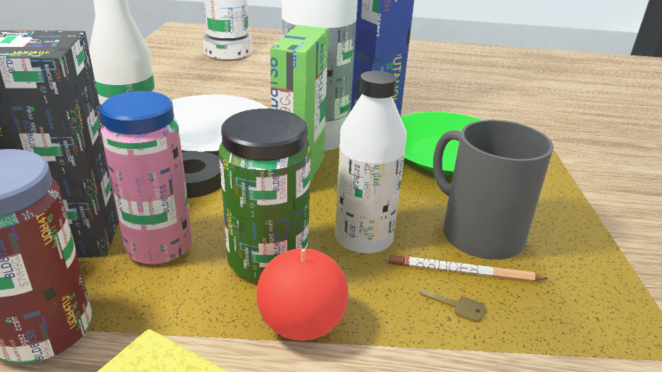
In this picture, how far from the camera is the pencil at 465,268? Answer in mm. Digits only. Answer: 500
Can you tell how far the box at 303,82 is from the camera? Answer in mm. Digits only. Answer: 540
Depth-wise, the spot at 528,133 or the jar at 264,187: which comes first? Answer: jar at 264,187
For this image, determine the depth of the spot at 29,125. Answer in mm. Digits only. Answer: 430
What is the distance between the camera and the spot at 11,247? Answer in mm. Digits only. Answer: 344
